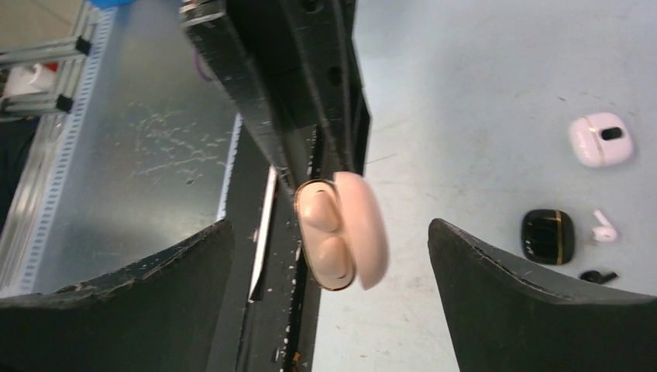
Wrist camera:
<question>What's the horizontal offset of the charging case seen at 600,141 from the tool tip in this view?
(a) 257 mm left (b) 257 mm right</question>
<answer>(b)</answer>
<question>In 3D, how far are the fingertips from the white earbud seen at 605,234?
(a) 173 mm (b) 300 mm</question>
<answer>(b)</answer>
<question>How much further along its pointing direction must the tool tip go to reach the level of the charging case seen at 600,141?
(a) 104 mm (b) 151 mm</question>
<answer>(b)</answer>
